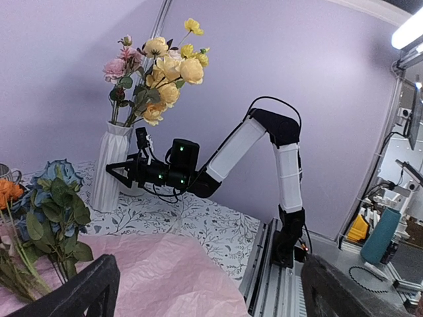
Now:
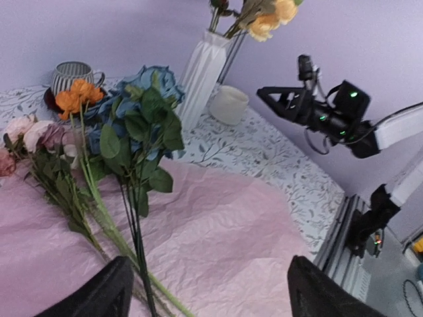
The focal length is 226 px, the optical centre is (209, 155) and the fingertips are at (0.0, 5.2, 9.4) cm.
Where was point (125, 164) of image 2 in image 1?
[50, 243]
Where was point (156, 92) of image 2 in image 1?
[61, 180]
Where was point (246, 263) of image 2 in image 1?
[172, 301]
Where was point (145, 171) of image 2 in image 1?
[68, 246]
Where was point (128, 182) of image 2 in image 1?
[57, 259]
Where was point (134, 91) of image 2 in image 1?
[44, 183]
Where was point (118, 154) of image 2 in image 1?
[43, 236]
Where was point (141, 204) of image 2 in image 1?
[71, 274]
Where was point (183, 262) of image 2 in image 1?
[118, 312]
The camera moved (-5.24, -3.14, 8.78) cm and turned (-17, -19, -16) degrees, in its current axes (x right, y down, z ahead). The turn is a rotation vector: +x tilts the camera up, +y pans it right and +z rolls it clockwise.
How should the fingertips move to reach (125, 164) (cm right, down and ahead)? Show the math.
In image 1: (50, 243)
Lens distortion: too large to triangulate
Depth by eye ≈ 31.2 cm
Right of the camera ≈ -12.2 cm
Down from the camera ≈ 1.3 cm
From the fingertips = (right, down, depth) − fingertips = (-12.2, 1.3, 31.2) − (0.0, 5.2, 9.4) = (-12.2, -3.9, 21.8) cm
Is that point where the fingertips would close? no
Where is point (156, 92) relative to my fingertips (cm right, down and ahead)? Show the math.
In image 1: (61, 180)
Lens distortion: too large to triangulate
Depth by eye ≈ 30.1 cm
Right of the camera ≈ -7.3 cm
Down from the camera ≈ -8.9 cm
From the fingertips = (right, down, depth) − fingertips = (-7.3, -8.9, 30.1) − (0.0, 5.2, 9.4) = (-7.3, -14.1, 20.7) cm
Is that point where the fingertips would close? no
